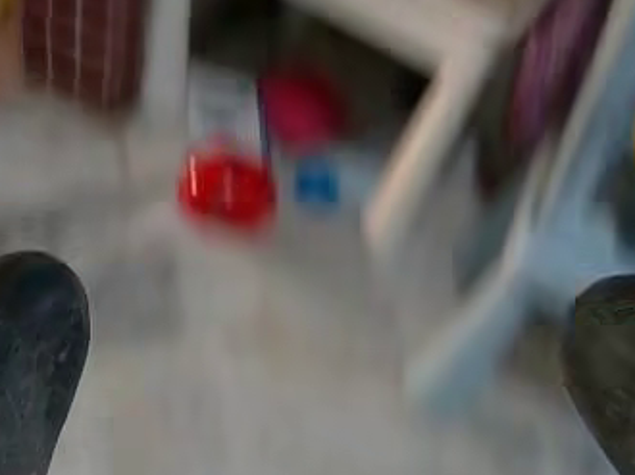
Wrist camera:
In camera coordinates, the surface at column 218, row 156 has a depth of 1.093 m.
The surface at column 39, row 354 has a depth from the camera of 0.083 m.
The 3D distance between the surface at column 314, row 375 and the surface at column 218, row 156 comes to 0.340 m.
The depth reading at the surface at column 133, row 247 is 1.008 m.
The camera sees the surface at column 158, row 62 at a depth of 1.123 m.
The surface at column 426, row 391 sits 0.941 m from the camera.
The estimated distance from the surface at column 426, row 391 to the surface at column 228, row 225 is 0.347 m.
